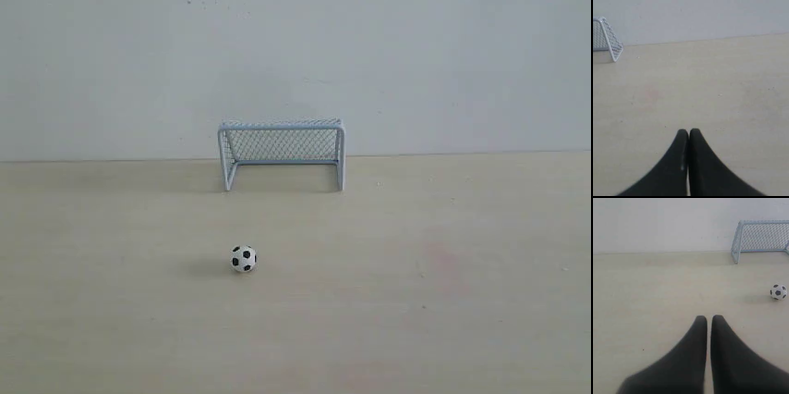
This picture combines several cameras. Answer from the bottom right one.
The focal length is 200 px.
- distance gripper fingertips→the tiny black-and-white soccer ball at column 778, row 291? Answer in m.
= 0.358
